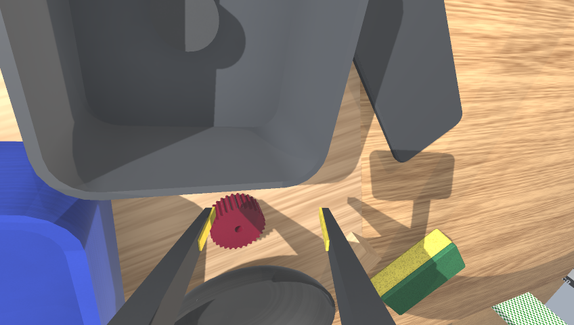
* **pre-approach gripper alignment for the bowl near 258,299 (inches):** left: 0.7; down: 6.2
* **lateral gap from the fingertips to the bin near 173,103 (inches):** left: 2.2
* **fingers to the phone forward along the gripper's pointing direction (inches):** 2.9
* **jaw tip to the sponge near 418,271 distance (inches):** 10.4
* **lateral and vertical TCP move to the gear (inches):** left: 1.0; down: 1.2
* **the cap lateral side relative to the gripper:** left
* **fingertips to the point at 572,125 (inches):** right: 14.7; up: 0.1; forward: 7.6
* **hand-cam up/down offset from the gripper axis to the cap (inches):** up: 4.1
